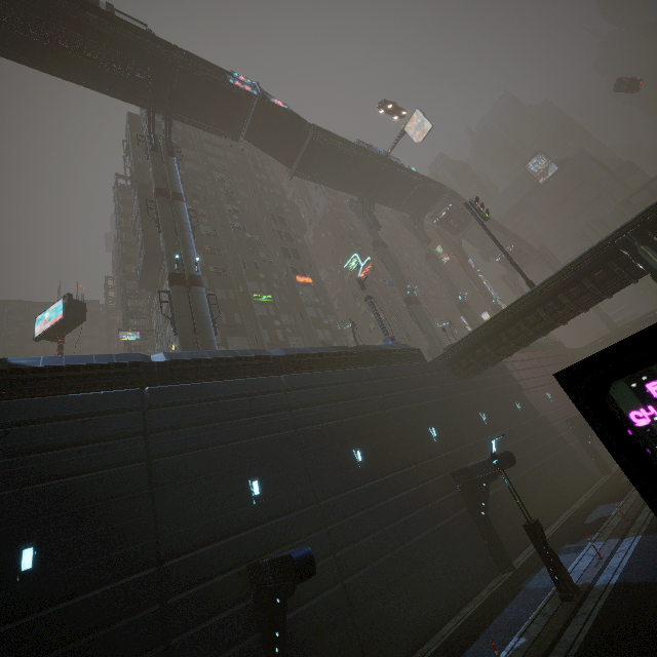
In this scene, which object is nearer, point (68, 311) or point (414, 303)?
point (68, 311)

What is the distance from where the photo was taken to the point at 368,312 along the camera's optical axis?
45.2m

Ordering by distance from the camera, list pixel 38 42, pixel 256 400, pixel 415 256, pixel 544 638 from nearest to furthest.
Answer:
pixel 544 638 → pixel 256 400 → pixel 38 42 → pixel 415 256

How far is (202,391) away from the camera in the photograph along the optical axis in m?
13.9

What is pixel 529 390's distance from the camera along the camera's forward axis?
29.7 meters

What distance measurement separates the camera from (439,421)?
20922 millimetres

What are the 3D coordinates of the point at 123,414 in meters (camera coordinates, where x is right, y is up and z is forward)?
(-7.41, -3.10, 11.89)

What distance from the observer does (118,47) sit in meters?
25.9

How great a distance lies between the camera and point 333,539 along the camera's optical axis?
43.1 ft

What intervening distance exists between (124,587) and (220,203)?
121 feet

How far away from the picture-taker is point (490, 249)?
56000 mm

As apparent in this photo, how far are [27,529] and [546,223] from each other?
92816 mm

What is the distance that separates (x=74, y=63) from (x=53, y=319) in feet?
67.4

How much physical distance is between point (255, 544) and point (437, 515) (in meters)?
9.50

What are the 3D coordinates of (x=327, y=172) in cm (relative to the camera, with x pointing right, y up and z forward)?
(-6, 1832, 3869)

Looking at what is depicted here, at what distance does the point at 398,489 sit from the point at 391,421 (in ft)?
11.8

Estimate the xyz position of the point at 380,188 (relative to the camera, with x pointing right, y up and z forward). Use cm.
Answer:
(671, 1813, 4250)

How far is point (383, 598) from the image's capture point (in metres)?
13.0

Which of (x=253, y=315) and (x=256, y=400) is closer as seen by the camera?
(x=256, y=400)

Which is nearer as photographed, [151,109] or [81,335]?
[151,109]

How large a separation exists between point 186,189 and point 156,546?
35855mm

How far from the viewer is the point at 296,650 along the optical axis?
35.1 ft

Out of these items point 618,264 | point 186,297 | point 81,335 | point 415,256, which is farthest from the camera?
point 81,335
